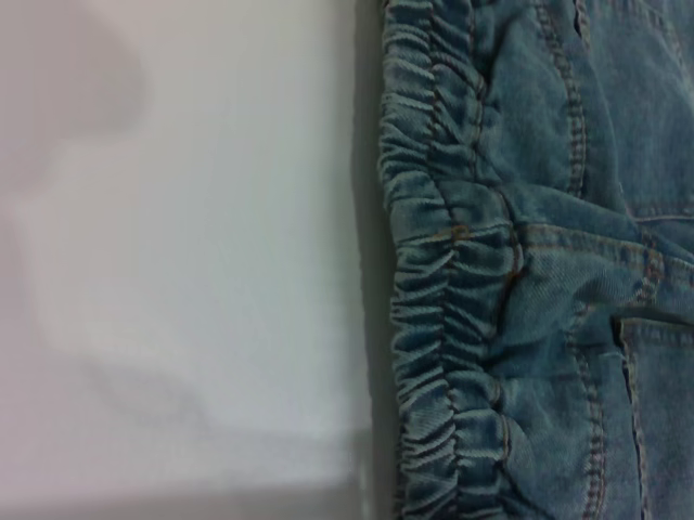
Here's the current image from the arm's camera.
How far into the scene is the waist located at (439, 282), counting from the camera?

232 mm

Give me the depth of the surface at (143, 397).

184 mm

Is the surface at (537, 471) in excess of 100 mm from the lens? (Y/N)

Y

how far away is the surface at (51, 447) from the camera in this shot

168 mm

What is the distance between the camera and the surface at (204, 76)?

209 mm

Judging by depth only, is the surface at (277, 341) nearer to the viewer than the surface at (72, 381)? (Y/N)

N

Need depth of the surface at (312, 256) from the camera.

226 mm

